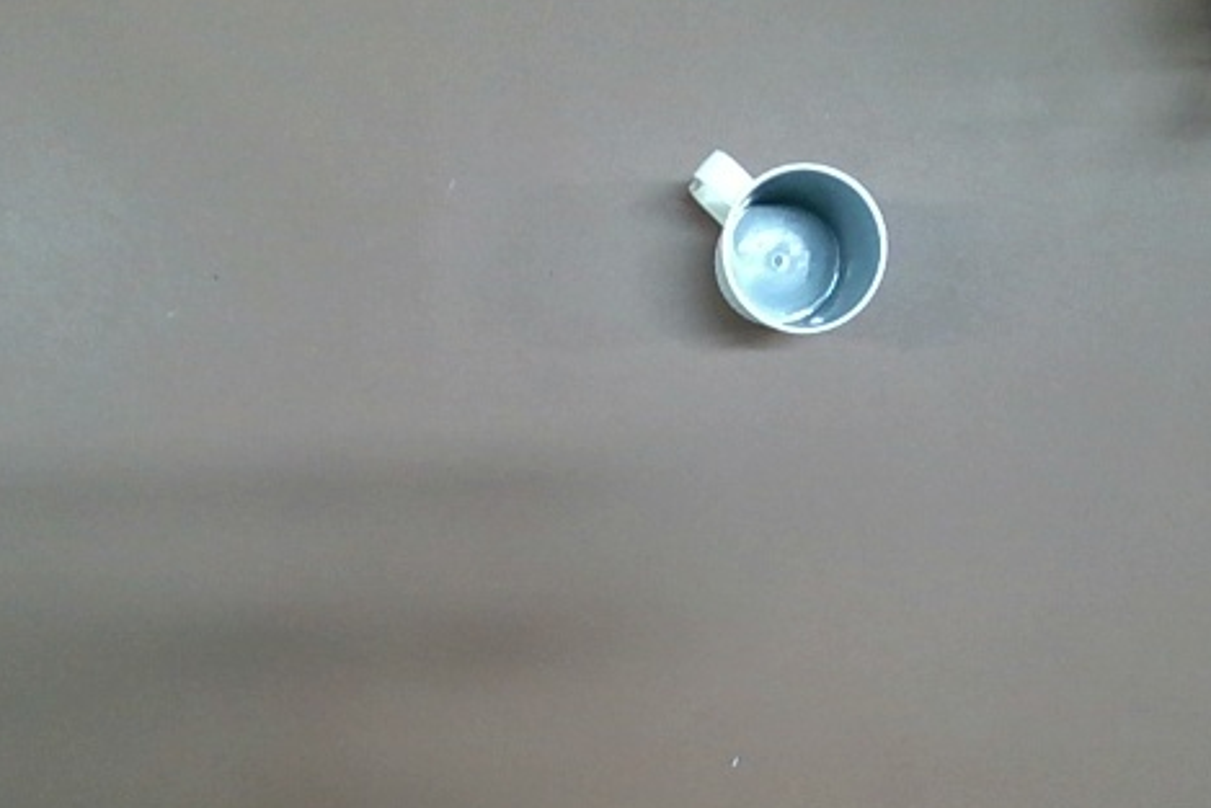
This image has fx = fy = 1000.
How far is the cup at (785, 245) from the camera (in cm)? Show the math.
Actual size: about 9.7 cm
Edge pixels: (774, 328), (796, 164)
Apparent size = sqrt((796 - 774)^2 + (328 - 164)^2) = 165 px
Depth = focal length * actual size / apparent size = 1000 * 9.7 / 165 = 58.8 cm
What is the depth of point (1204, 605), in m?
0.633
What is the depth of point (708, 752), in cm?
65.7
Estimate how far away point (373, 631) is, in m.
0.641
